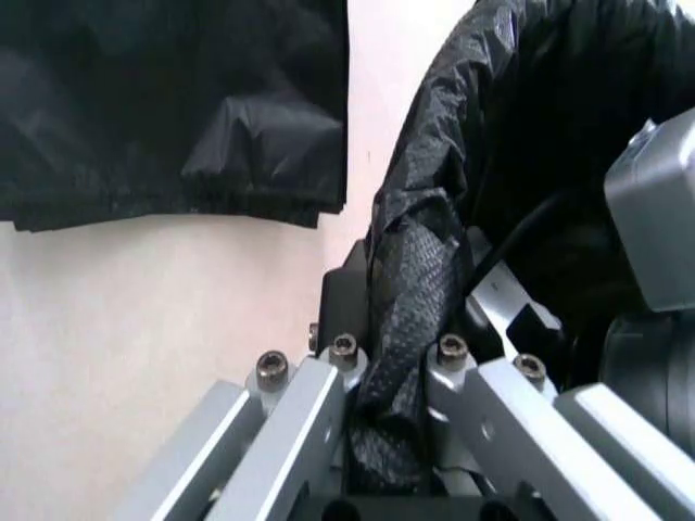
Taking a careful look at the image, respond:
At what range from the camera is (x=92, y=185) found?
291mm

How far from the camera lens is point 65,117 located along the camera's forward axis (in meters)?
0.267

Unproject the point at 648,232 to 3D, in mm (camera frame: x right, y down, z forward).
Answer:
(110, -9, 126)

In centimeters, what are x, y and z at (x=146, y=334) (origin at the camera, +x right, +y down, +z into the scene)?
(-20.2, 5.3, 35.5)

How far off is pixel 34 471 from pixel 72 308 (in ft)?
0.385

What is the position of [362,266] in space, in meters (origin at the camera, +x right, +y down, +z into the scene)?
(0.006, 0.000, 0.131)

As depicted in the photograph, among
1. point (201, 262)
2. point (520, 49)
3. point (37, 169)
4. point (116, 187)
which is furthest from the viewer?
point (201, 262)

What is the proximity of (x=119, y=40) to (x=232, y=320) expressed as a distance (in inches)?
8.96

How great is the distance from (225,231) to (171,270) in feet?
0.204

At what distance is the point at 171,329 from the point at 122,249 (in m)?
0.077

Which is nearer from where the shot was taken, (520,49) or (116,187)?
(520,49)

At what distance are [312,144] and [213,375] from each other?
0.223 metres

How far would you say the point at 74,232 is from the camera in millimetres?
311

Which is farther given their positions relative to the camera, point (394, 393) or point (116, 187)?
point (116, 187)

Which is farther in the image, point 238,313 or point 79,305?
point 238,313

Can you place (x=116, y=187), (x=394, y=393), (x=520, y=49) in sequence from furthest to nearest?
1. (x=116, y=187)
2. (x=520, y=49)
3. (x=394, y=393)

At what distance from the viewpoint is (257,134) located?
0.355 meters

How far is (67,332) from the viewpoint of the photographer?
31.8 cm

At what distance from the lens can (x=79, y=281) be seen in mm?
317

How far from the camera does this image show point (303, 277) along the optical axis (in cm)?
44.5

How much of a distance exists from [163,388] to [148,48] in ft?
0.819

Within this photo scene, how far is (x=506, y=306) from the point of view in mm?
180

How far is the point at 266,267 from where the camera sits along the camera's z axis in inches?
16.36
